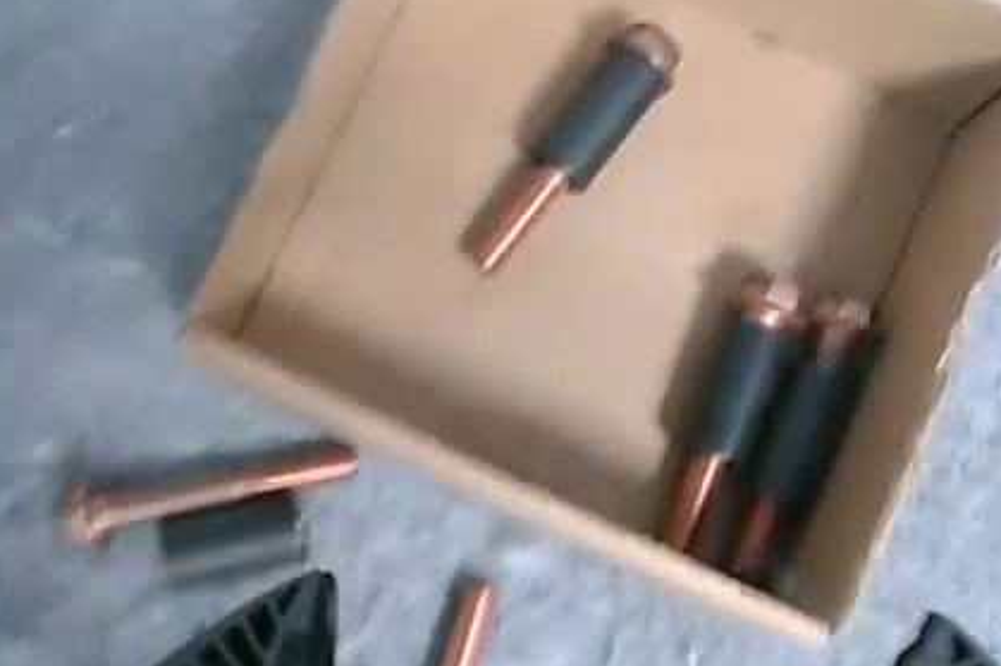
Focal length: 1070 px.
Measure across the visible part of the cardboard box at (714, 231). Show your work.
True size ≈ 15.9 cm
Edge pixels: (319, 47), (951, 342)
Size in the image = sqrt((951 - 319)^2 + (342 - 47)^2) = 697 px
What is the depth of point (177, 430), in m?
0.279
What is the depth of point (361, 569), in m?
0.275
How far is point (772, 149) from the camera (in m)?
0.287
